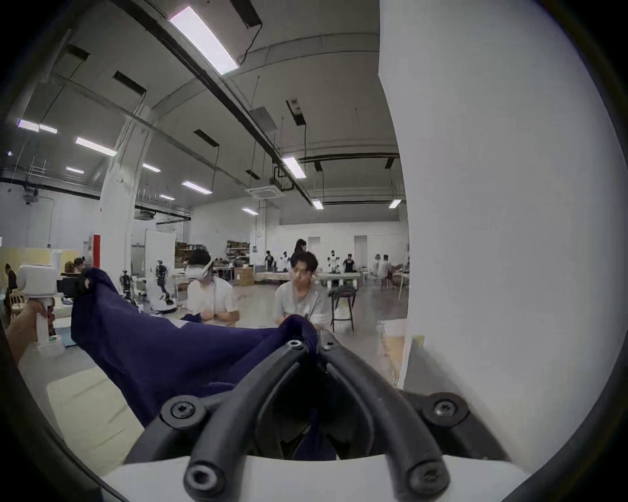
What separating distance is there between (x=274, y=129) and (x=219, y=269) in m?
7.235

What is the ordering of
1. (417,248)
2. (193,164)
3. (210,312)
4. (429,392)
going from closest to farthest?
(429,392), (417,248), (210,312), (193,164)

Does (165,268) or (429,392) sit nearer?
(429,392)

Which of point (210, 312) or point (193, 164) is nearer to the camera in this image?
point (210, 312)

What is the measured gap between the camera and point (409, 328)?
1.126 metres

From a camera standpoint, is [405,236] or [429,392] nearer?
[429,392]

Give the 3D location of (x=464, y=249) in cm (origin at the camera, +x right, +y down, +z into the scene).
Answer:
(53.7, -0.7, 52.3)

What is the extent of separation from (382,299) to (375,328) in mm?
2242

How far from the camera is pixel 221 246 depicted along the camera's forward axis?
9.318 meters

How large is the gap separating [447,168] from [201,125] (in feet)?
21.246

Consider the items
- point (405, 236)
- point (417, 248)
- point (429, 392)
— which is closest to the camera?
point (429, 392)

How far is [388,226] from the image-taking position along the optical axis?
827.1 cm

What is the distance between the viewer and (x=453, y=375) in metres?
0.407

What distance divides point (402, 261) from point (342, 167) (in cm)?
511.7

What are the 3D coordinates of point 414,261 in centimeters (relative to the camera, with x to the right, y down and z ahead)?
(65.5, 6.3, 109.6)

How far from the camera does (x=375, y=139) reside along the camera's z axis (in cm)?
550.5

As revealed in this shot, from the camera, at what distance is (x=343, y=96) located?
3.669 metres

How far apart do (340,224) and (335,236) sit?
2.061 ft

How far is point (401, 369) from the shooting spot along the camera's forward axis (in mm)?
1154

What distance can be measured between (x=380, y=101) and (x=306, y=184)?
5815mm

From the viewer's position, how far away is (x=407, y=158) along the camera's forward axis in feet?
3.511

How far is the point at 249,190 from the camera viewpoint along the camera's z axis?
5.393 meters

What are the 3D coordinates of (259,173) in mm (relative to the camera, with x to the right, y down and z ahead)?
(-2570, -3699, 8116)
